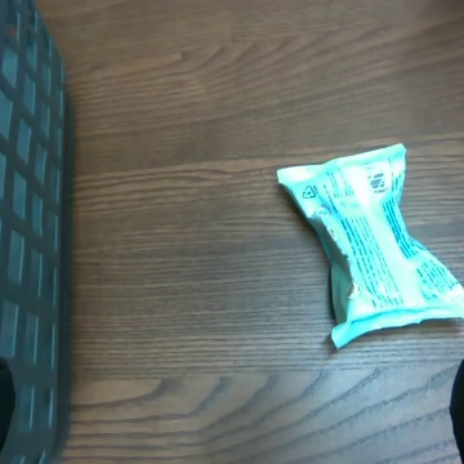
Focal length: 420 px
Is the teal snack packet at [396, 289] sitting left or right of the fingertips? right
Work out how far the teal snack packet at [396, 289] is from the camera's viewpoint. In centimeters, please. 23.5
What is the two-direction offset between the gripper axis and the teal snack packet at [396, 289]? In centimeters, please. right by 9.7; down by 6.0
